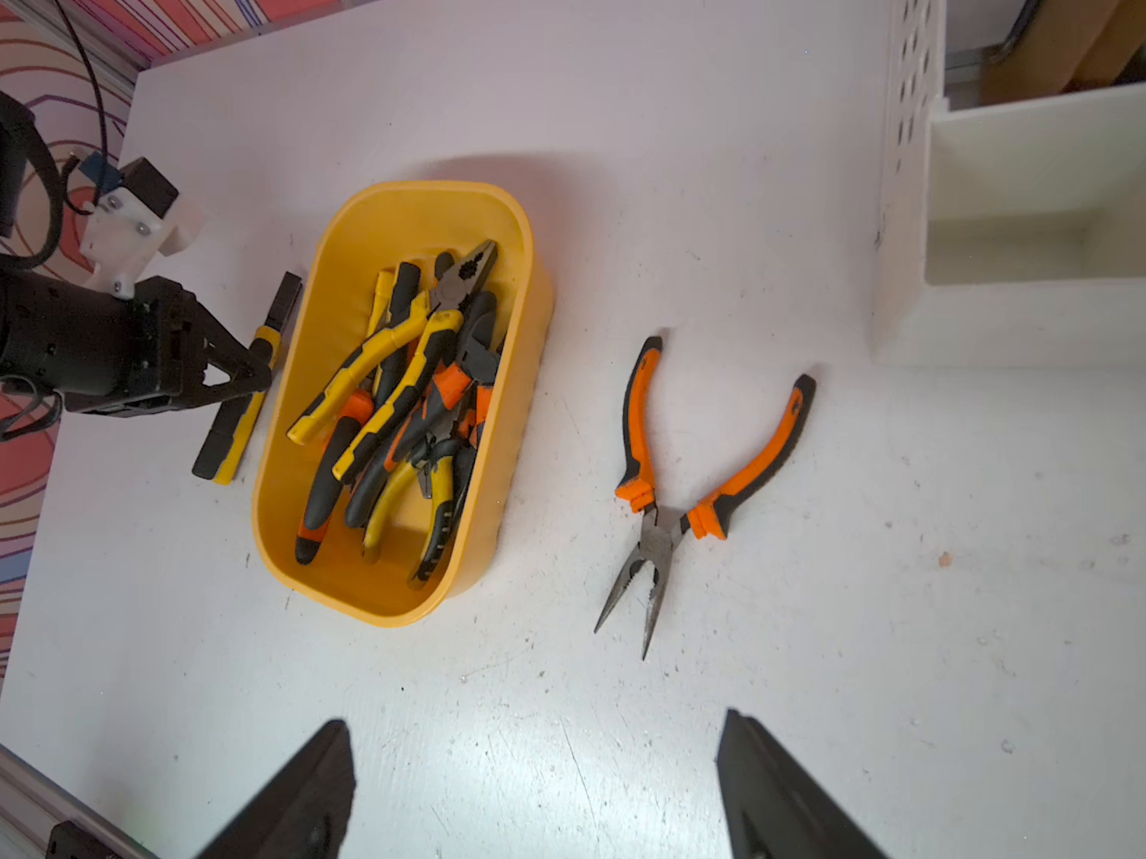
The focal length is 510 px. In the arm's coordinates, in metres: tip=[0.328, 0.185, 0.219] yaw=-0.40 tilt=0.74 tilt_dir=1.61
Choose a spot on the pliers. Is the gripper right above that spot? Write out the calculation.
Pliers: pixel (708, 518)
Where the gripper would land: (693, 626)
Offset right in the picture ~ 0.013 m
Offset up in the picture ~ 0.054 m
Picture right, in the arm's axes = (cos(yaw), sin(yaw)) = (cos(-0.40), sin(-0.40)) = (0.921, -0.389)
Picture up, in the arm's axes = (-sin(yaw), cos(yaw)) = (0.389, 0.921)
Move = offset right * picture right + offset up * picture up = 0.013 * (0.921, -0.389) + 0.054 * (0.389, 0.921) = (0.033, 0.045) m
Goal = tip + move = (0.328, 0.185) + (0.033, 0.045) = (0.361, 0.230) m
Distance to move = sqrt(0.033**2 + 0.045**2) = 0.056 m
Lined up (within 0.02 m)? 0.056 >= 0.02, so no
